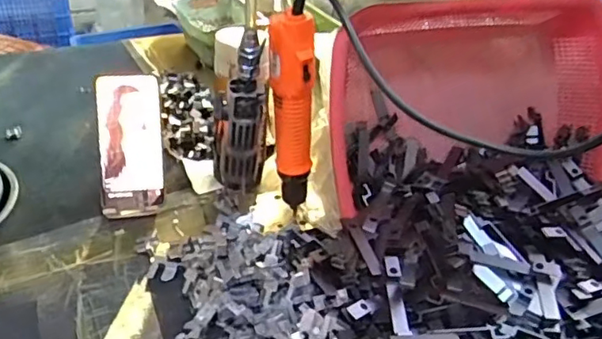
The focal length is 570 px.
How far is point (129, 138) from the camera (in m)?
0.69
